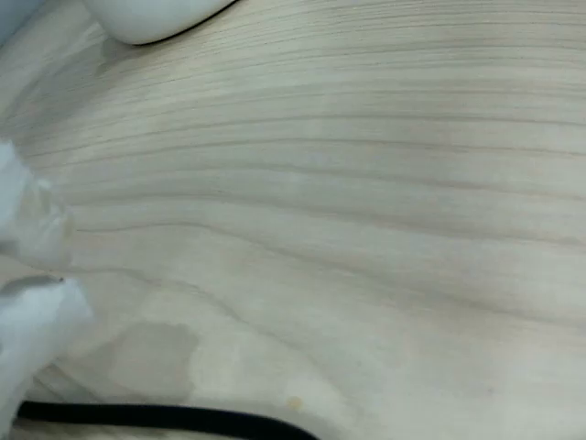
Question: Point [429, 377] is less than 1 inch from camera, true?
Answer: nope

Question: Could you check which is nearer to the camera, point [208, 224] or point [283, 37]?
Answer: Point [208, 224] is closer.

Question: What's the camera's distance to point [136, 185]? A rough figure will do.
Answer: Roughly 5 inches from the viewpoint.

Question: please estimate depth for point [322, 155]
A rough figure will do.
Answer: 4 inches, roughly.

